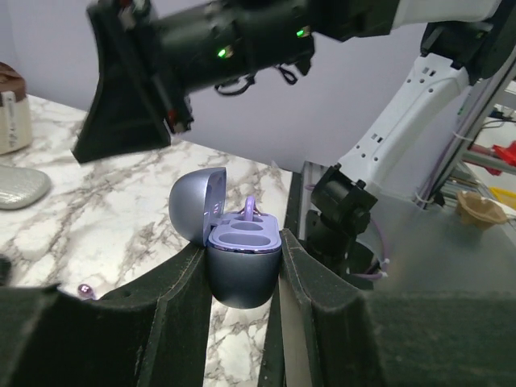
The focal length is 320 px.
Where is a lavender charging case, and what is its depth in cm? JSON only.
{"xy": [244, 249], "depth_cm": 10.5}
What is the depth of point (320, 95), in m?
0.698
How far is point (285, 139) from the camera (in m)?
0.765
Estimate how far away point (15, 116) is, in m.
0.524
